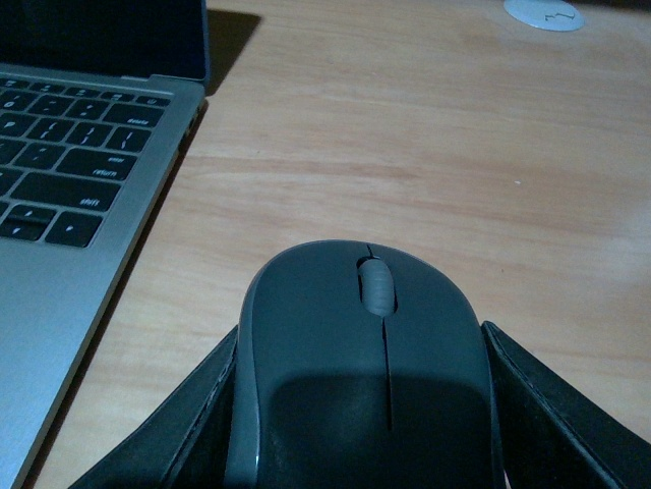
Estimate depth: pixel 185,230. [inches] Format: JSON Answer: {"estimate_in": 7.6}
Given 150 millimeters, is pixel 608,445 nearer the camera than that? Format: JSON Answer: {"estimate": true}
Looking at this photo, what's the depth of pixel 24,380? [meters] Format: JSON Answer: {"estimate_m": 0.130}
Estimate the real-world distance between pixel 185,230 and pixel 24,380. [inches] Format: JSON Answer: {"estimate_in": 3.4}
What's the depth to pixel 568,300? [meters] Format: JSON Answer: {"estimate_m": 0.181}
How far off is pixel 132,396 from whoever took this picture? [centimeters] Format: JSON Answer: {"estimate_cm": 14.2}
